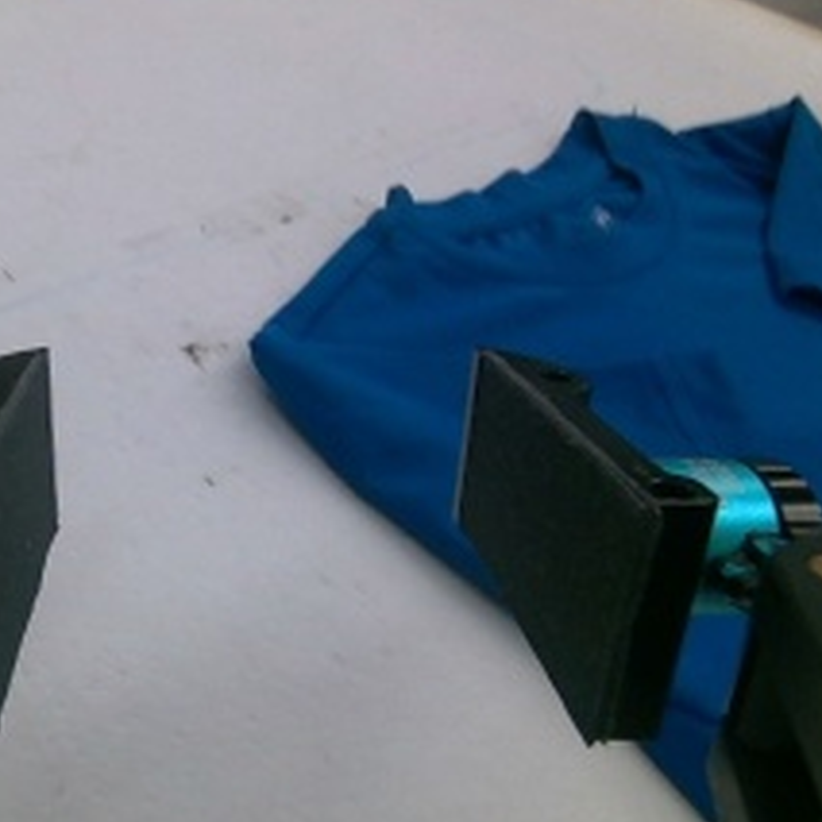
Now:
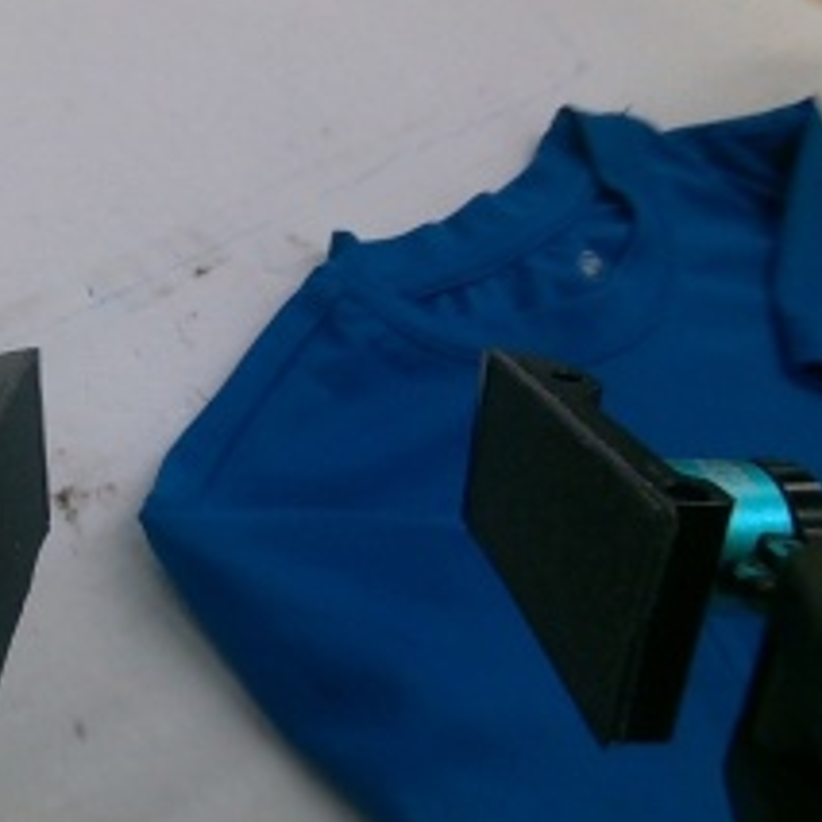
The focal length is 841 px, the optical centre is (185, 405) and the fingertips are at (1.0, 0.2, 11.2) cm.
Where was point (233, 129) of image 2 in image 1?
[308, 130]
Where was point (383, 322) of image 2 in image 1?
[431, 246]
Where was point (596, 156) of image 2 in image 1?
[609, 146]
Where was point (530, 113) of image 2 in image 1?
[556, 120]
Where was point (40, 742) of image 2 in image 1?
[180, 485]
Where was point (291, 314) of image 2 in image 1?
[357, 242]
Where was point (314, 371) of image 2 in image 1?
[377, 277]
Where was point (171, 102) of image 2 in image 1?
[258, 112]
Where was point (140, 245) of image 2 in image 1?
[239, 201]
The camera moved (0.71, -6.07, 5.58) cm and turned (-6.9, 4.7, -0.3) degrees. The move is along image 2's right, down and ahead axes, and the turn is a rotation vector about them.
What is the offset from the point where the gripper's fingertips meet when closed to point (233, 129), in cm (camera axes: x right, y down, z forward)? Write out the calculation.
In image 1: (308, 130)
Lens distortion: small
Without the rotation = (308, 130) rotated by (6.9, -4.7, 0.3) degrees = (244, 16)
Disparity in y = 16 - 129 = -113 px
Pixels from centre = 16 - 405 = -389 px
Depth = (focal length * move down - pixels from centre * move ahead) / disparity = (841 * (-6.07) - (-389) * 5.58) / (-113) = (-5104.87 - (-2170.62)) / (-113) = -2934.25 / (-113) = 26.0 cm
Right of the camera = (x - centre x) * depth / focal length = (233 - 185) * 26.0 / 841 = 1.5 cm
Down from the camera = (y - centre y) * depth / focal length = (129 - 405) * 26.0 / 841 = -8.5 cm
Offset = (right, down, depth) - fingertips = (1.5, -8.5, 26.0) - (1.0, 0.2, 11.2) = (0.5, -8.7, 14.8) cm
Would the fingertips close on that exact spot? no
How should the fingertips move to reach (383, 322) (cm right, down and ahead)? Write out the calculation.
In image 1: (431, 246)
Lens distortion: small
Without the rotation = (431, 246) rotated by (6.9, -4.7, 0.3) degrees = (365, 144)
Disparity in y = 144 - 322 = -178 px
Pixels from centre = 144 - 405 = -261 px
Depth = (focal length * move down - pixels from centre * move ahead) / disparity = (841 * (-6.07) - (-261) * 5.58) / (-178) = (-5104.87 - (-1456.38)) / (-178) = -3648.49 / (-178) = 20.5 cm
Right of the camera = (x - centre x) * depth / focal length = (383 - 185) * 20.5 / 841 = 4.8 cm
Down from the camera = (y - centre y) * depth / focal length = (322 - 405) * 20.5 / 841 = -2.0 cm
Offset = (right, down, depth) - fingertips = (4.8, -2.0, 20.5) - (1.0, 0.2, 11.2) = (3.8, -2.2, 9.3) cm
Would the fingertips close on that exact spot? no
